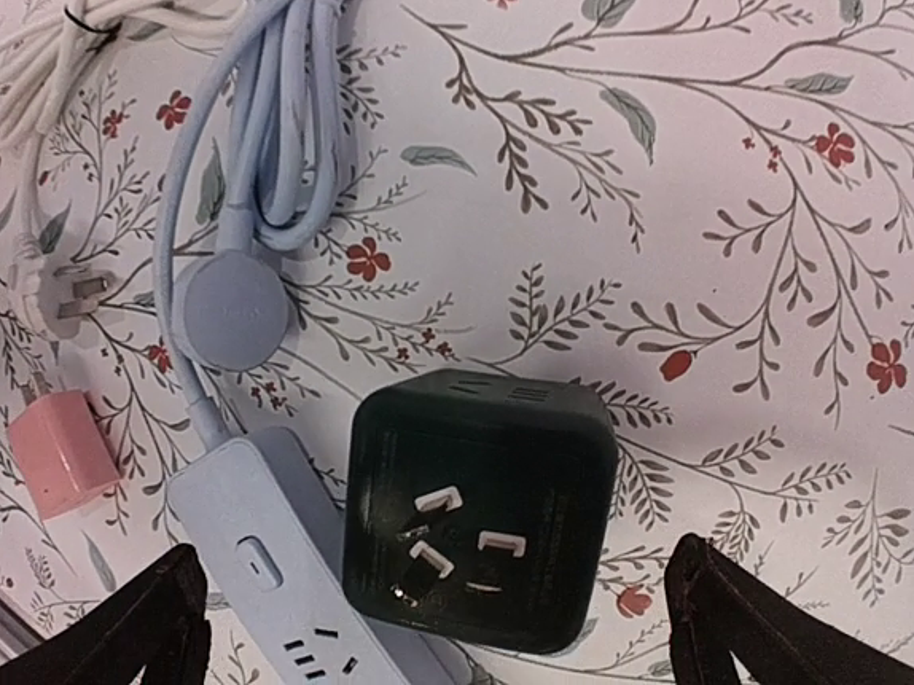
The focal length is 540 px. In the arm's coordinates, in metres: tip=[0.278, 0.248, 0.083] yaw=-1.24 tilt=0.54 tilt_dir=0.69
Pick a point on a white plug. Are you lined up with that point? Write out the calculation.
White plug: at (53, 298)
Spot straight below the gripper: (447, 554)
Offset right in the picture ≈ -0.158 m
Offset up in the picture ≈ 0.062 m
Picture right, in the arm's axes = (cos(yaw), sin(yaw)) = (cos(-1.24), sin(-1.24)) = (0.325, -0.946)
Picture up, in the arm's axes = (-sin(yaw), cos(yaw)) = (0.946, 0.325)
Move = offset right × picture right + offset up × picture up = -0.158 × (0.325, -0.946) + 0.062 × (0.946, 0.325) = (0.007, 0.170) m
Target = tip + move = (0.278, 0.248) + (0.007, 0.170) = (0.285, 0.418) m
Length of the move = √(0.007² + 0.170²) = 0.170 m
Lined up (within 0.02 m)? 0.170 ≥ 0.02, so no
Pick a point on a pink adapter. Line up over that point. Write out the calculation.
Pink adapter: at (64, 461)
Spot straight below the gripper: (447, 554)
Offset right in the picture ≈ -0.153 m
Offset up in the picture ≈ -0.001 m
Picture right, in the arm's axes = (cos(yaw), sin(yaw)) = (cos(-1.24), sin(-1.24)) = (0.325, -0.946)
Picture up, in the arm's axes = (-sin(yaw), cos(yaw)) = (0.946, 0.325)
Move = offset right × picture right + offset up × picture up = -0.153 × (0.325, -0.946) + (-0.001) × (0.946, 0.325) = (-0.051, 0.144) m
Target = tip + move = (0.278, 0.248) + (-0.051, 0.144) = (0.227, 0.392) m
Length of the move = √((-0.051)² + 0.144²) = 0.153 m
Already lined up (within 0.02 m)? 0.153 ≥ 0.02, so no
